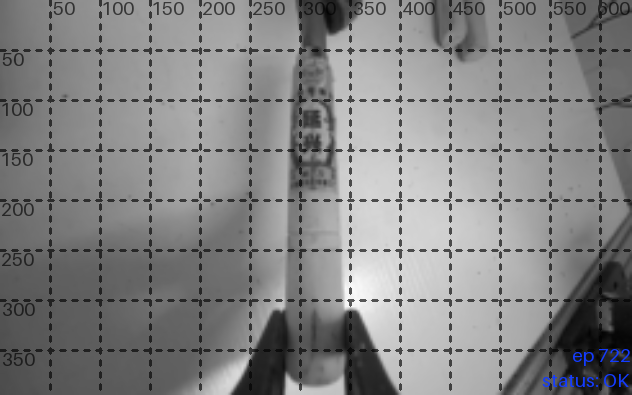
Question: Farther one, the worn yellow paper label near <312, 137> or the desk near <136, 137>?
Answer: the desk

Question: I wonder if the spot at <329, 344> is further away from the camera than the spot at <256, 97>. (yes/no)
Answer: no

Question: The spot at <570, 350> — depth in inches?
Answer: around 9.4 inches

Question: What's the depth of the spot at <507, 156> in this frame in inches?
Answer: around 10.0 inches

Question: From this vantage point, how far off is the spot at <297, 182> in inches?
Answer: around 3.3 inches

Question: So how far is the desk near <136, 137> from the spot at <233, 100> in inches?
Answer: around 2.1 inches

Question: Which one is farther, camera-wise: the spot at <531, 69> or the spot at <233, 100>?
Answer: the spot at <531, 69>

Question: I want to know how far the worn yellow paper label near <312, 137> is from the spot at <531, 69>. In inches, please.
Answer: around 15.9 inches

